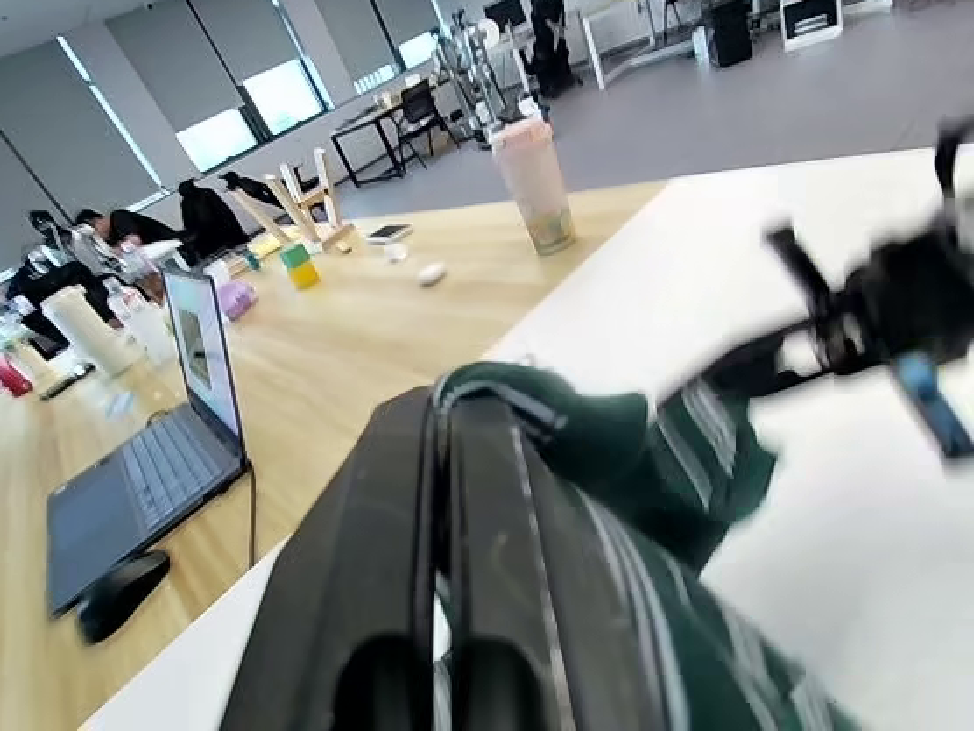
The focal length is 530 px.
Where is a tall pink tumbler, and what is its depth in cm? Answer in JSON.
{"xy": [535, 184], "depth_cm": 71.2}
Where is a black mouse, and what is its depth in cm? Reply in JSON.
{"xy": [127, 593], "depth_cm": 50.9}
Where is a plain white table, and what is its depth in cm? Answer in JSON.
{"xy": [836, 574], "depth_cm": 28.1}
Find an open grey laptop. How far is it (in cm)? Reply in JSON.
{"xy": [153, 449], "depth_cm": 74.1}
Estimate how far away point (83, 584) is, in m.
0.56
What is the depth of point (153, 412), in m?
0.88
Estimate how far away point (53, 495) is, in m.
0.77
